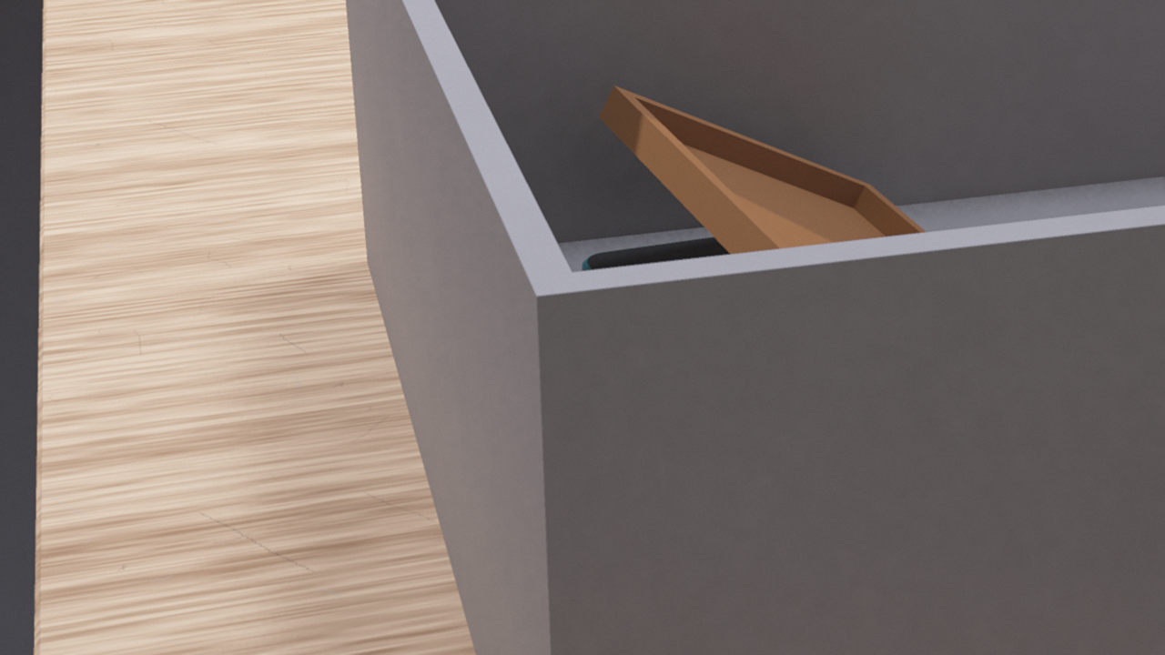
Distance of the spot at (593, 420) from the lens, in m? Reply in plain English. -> I'd say 0.37 m.
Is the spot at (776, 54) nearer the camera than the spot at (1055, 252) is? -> No
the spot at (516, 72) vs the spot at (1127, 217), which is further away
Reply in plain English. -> That would be the spot at (516, 72).
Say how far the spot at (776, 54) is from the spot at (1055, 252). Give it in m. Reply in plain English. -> The distance is about 0.41 m.
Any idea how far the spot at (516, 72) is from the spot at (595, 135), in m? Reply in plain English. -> That's roughly 0.04 m.
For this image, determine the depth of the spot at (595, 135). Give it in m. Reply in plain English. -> Somewhere near 0.77 m.
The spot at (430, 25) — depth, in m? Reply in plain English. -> Around 0.51 m.
